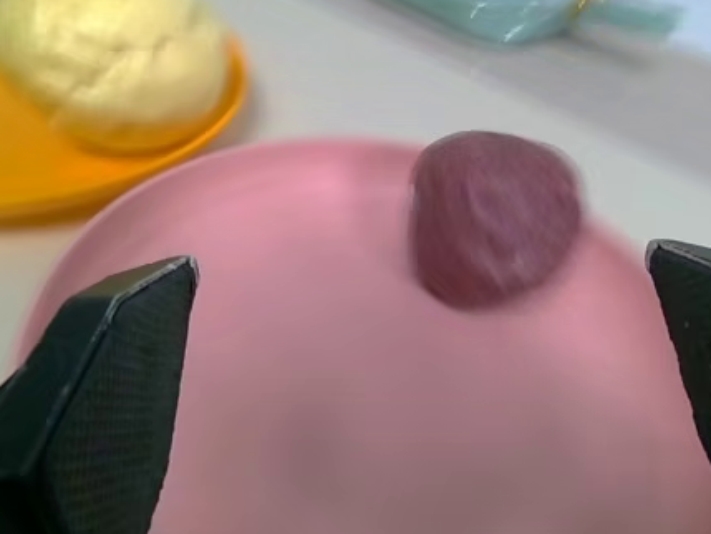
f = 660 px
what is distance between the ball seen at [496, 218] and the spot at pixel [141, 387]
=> Roughly 13.7cm.
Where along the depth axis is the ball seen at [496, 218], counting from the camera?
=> Roughly 19.4cm.
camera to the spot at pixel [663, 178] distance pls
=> Roughly 31.8cm.
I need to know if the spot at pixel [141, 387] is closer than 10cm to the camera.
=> Yes.
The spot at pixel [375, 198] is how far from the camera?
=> Roughly 25.0cm.
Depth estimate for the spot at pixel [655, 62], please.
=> Roughly 44.3cm.
